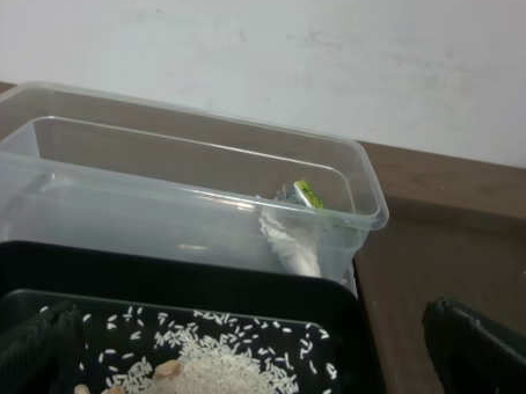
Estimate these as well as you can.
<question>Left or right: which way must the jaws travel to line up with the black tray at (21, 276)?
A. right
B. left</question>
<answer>B</answer>
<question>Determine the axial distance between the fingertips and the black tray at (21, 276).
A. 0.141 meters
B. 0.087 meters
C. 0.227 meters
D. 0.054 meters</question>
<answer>A</answer>
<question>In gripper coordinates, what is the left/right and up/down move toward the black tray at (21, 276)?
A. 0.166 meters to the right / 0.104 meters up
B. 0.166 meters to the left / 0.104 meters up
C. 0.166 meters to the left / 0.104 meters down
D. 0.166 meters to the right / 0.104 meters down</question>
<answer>C</answer>
